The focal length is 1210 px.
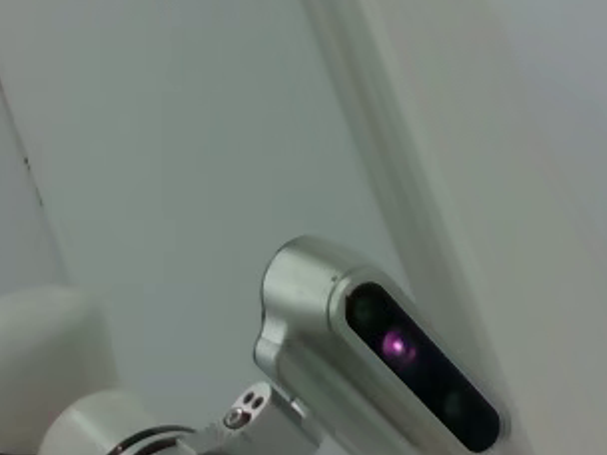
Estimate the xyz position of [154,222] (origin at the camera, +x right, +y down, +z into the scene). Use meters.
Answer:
(-0.154, -0.005, 1.245)

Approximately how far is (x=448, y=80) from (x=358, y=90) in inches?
9.73

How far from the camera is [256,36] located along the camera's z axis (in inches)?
48.89

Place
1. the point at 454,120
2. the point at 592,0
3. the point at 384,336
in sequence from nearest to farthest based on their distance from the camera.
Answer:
the point at 384,336 < the point at 592,0 < the point at 454,120

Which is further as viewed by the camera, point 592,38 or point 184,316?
point 184,316

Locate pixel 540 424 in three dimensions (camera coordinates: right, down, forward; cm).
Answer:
(20.1, 16.8, 103.0)

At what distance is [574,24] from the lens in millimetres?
742

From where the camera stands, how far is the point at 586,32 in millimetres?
731

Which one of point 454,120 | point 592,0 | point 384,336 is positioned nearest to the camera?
point 384,336

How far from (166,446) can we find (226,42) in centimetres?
88.6

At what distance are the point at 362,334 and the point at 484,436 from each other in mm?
59

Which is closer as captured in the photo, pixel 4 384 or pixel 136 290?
pixel 4 384

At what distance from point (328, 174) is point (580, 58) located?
50.2 cm

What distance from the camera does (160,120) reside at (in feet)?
4.094

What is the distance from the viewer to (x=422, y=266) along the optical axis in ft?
3.922

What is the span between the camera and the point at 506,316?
1016 mm

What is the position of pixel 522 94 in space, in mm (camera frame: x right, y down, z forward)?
(152, -92, 846)

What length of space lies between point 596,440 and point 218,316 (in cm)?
44.4

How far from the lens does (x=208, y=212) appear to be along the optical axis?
1.240m

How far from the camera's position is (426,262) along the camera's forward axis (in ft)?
3.882

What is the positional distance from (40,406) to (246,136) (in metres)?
0.781

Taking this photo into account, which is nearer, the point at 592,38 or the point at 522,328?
the point at 592,38

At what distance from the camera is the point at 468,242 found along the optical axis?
1050 mm
